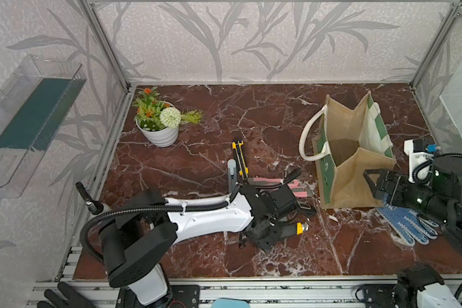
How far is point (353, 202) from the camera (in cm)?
88.6
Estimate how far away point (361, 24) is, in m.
1.071
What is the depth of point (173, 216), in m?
0.471
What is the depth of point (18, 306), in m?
0.730
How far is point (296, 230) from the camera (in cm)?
84.8
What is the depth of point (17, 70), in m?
0.721
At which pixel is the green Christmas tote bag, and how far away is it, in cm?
(344, 143), 101.8 cm
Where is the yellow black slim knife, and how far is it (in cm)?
(243, 169), 98.1 cm
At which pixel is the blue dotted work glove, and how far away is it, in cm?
(412, 227), 86.6 cm
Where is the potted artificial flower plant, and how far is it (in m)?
(160, 121), 0.934 m
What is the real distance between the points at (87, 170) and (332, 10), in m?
0.985
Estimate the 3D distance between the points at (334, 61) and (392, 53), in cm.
22.1
